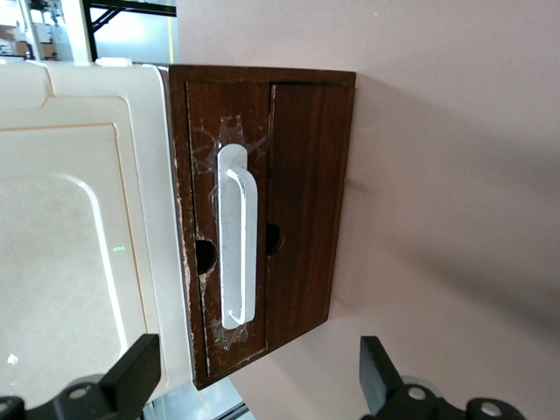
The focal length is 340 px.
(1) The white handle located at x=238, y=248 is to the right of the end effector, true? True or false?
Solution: false
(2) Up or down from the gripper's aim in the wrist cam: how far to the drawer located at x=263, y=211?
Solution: 2.3 cm up
